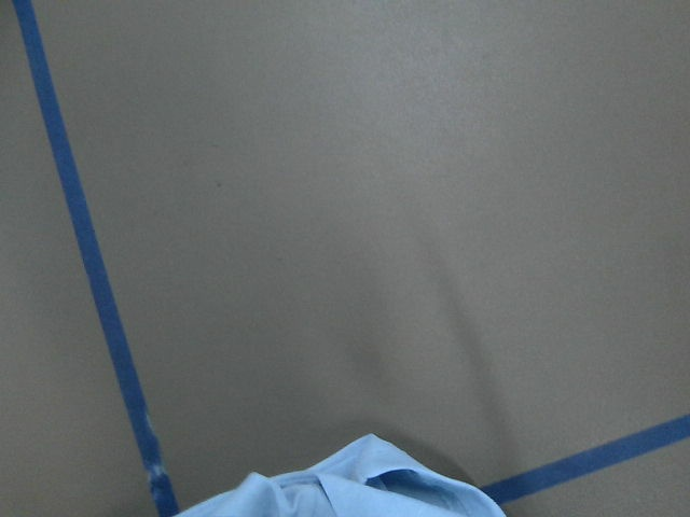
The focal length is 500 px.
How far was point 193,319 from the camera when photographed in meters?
0.249

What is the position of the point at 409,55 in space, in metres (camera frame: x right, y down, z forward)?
(0.032, -0.104, 0.258)

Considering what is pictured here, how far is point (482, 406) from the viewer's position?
23.3 centimetres

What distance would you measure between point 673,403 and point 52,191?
1.063 feet

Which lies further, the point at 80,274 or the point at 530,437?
the point at 80,274

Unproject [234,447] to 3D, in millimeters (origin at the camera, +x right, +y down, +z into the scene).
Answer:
(-54, 91, 239)

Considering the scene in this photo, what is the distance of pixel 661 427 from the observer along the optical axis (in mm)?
227

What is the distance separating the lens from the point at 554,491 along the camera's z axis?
22.6cm

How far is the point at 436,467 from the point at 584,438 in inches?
2.73

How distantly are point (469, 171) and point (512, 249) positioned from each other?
44 millimetres

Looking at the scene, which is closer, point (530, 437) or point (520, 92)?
point (530, 437)

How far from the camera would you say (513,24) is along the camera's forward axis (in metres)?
0.256

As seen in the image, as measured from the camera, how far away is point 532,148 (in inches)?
9.75

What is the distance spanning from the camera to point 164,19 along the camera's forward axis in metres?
0.271

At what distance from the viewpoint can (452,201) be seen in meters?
0.247

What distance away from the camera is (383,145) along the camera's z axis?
25.3cm

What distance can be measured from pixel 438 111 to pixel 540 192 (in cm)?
6.5

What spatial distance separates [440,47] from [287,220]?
119mm

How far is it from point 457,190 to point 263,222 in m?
0.099

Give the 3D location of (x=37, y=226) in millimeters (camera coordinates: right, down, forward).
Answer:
(-162, -16, 261)
